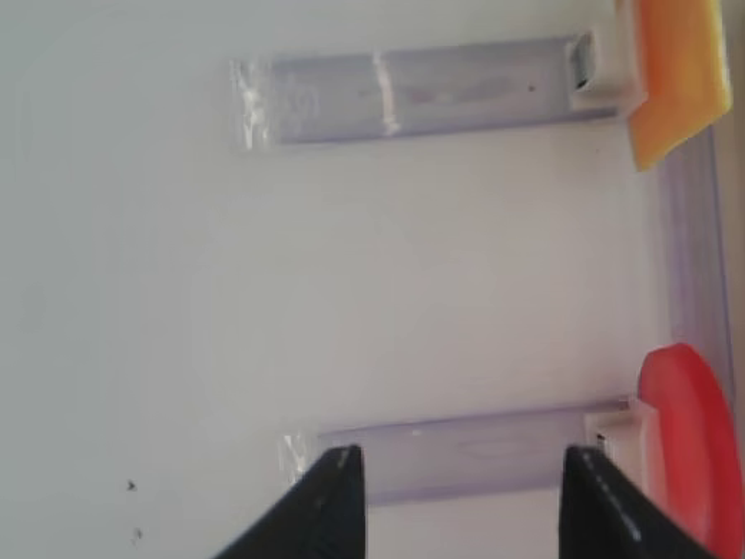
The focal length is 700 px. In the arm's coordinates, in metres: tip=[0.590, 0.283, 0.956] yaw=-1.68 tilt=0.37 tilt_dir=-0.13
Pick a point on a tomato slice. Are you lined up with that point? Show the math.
Tomato slice: pixel (679, 386)
Spot straight below the gripper: (455, 377)
Error right in the image ≈ 0.073 m
Error up in the image ≈ 0.003 m
Image right, in the arm's axes = (cos(yaw), sin(yaw)) = (cos(-1.68), sin(-1.68)) = (-0.109, -0.994)
Image up, in the arm's axes = (-sin(yaw), cos(yaw)) = (0.994, -0.109)
Move = error right × image right + error up × image up = 0.073 × (-0.109, -0.994) + 0.003 × (0.994, -0.109) = (-0.005, -0.073) m
Target = tip + move = (0.590, 0.283) + (-0.005, -0.073) = (0.585, 0.210) m
Length of the move = √((-0.005)² + (-0.073)²) = 0.073 m
Lined up (within 0.02 m)? 0.073 ≥ 0.02, so no
